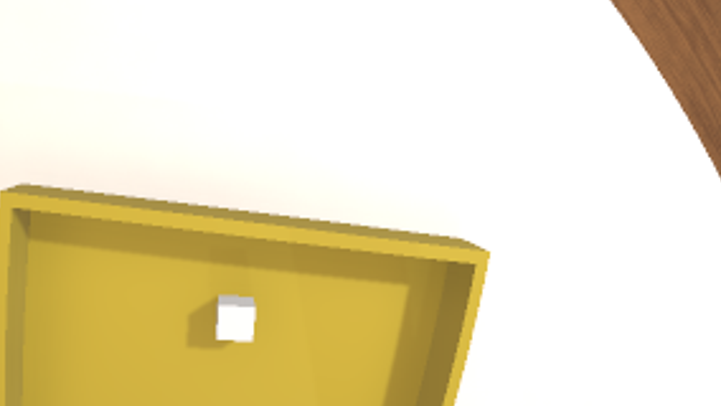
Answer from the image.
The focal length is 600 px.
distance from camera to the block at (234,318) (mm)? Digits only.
301
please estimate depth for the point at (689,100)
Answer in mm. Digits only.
1346
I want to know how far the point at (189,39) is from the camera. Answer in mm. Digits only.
298
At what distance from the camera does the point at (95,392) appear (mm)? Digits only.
306
